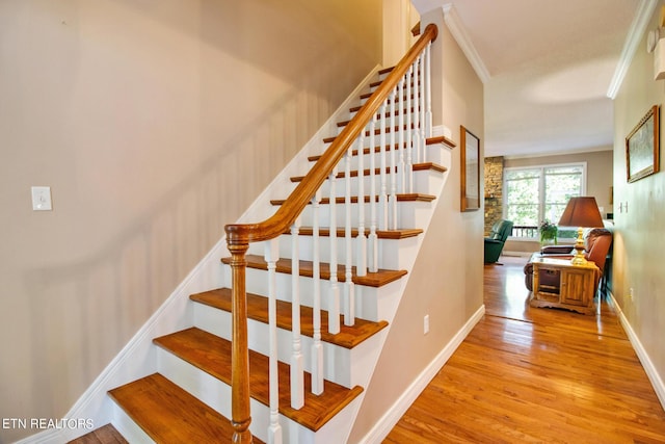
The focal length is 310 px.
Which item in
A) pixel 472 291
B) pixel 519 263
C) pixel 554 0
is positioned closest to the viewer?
pixel 554 0

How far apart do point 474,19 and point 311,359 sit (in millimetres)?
2477

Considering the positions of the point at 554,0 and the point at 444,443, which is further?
the point at 554,0

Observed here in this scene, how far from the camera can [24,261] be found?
4.59ft

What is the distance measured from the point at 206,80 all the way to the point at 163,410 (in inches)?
75.1

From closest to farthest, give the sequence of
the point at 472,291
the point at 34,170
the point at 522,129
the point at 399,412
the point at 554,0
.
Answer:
the point at 34,170 < the point at 399,412 < the point at 554,0 < the point at 472,291 < the point at 522,129

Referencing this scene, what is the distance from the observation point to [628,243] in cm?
285

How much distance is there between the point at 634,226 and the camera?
2.61 metres

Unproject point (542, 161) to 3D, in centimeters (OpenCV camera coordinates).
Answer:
(514, -147, 762)

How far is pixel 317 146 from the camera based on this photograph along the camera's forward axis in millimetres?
2867

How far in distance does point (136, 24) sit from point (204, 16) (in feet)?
1.50

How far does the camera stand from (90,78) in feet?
5.17

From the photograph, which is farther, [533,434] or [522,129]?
[522,129]

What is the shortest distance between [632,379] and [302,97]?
3.17m

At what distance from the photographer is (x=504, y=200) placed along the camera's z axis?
26.4 ft

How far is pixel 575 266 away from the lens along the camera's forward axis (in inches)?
135

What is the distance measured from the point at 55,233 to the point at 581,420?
2.85 metres

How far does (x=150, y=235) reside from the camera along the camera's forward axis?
5.92 ft

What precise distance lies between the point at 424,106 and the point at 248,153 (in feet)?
4.23

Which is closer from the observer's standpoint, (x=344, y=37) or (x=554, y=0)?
(x=554, y=0)

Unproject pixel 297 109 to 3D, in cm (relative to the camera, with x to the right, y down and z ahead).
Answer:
(-30, -96, 268)

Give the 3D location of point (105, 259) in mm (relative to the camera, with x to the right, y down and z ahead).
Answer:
(-1192, 196, 1638)

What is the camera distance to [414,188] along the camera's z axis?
1.98 metres
